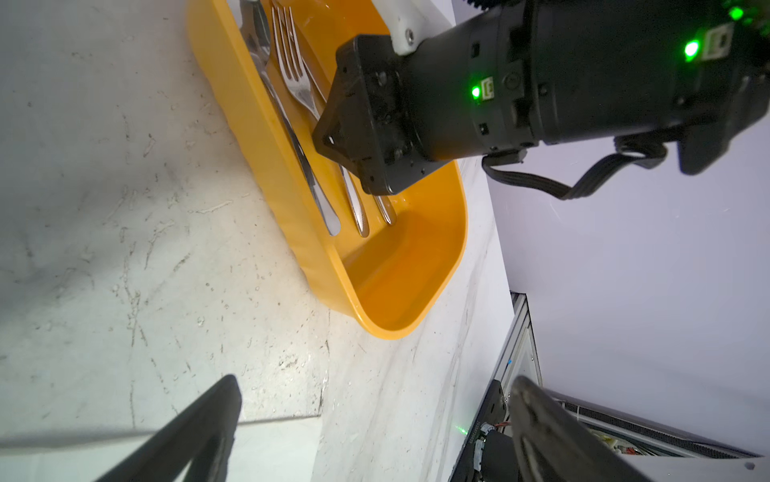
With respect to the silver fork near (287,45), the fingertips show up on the right side of the frame.
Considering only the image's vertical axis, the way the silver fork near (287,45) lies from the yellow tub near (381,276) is up.
